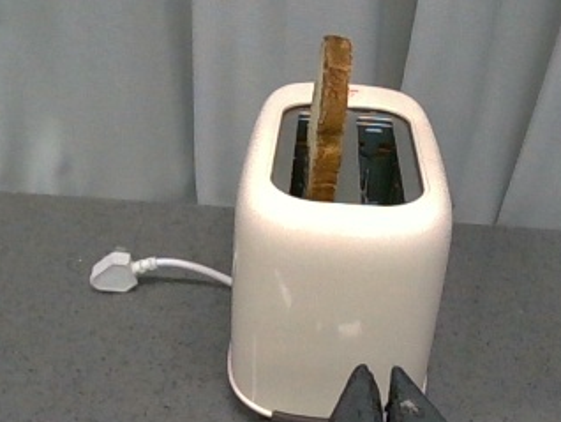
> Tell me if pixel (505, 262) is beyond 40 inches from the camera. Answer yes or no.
no
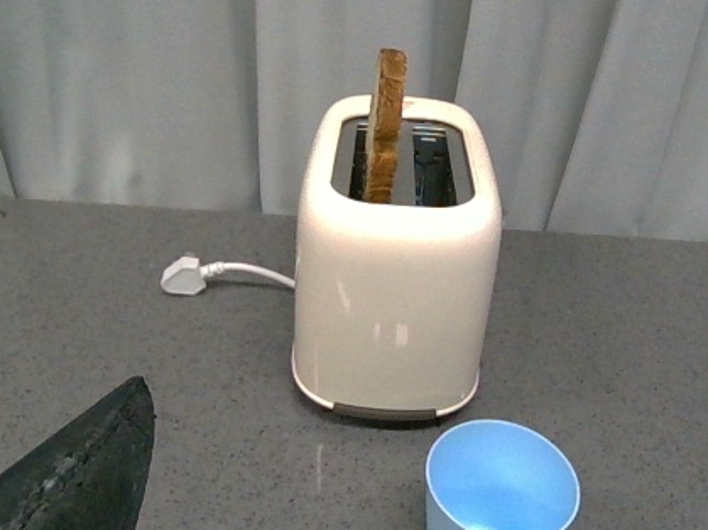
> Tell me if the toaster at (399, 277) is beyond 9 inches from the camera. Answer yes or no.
yes
